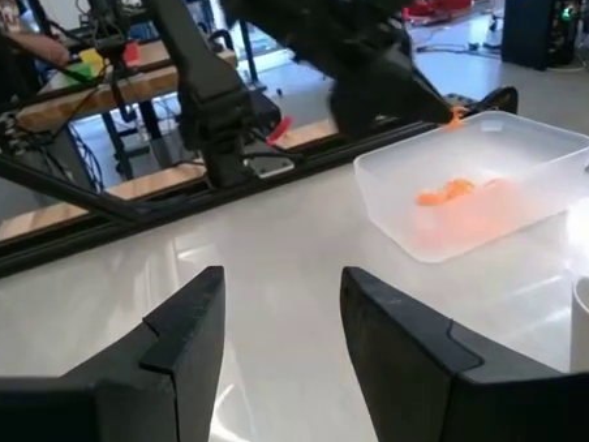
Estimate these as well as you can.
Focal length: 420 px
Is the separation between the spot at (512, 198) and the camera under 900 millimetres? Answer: yep
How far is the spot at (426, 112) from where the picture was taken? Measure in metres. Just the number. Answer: 0.367
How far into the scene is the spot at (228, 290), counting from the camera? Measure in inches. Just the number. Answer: 16.2
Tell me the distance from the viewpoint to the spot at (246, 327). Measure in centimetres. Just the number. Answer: 36.5
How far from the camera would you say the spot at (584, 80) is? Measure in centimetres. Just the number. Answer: 277.6
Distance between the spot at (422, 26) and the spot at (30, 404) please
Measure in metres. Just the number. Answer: 5.153
